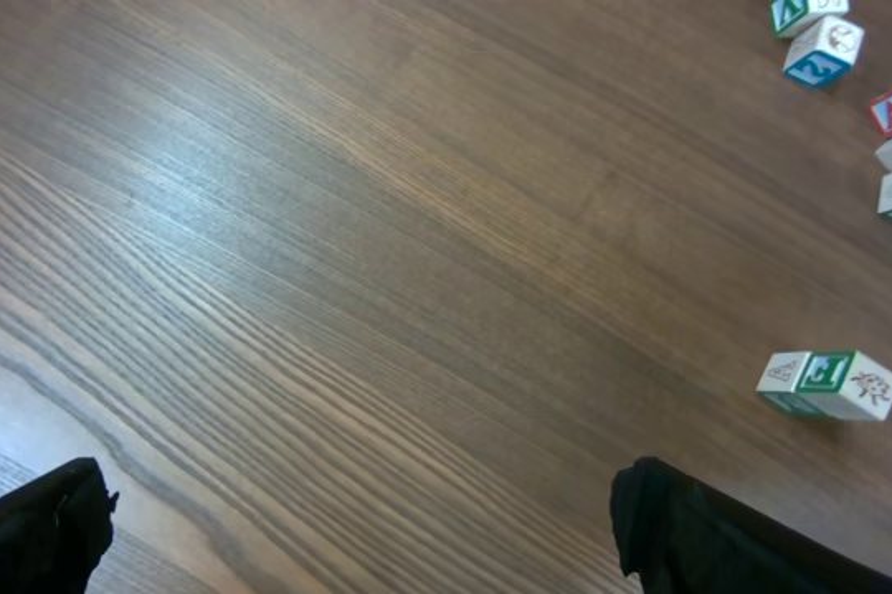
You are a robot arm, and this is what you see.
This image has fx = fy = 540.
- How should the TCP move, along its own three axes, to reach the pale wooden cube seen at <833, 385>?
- Right: 26.9 centimeters; down: 10.9 centimeters; forward: 18.4 centimeters.
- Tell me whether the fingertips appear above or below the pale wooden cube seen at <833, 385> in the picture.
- Below.
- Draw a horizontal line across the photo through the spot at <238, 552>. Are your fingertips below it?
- No.
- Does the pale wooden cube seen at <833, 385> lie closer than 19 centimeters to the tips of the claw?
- No.
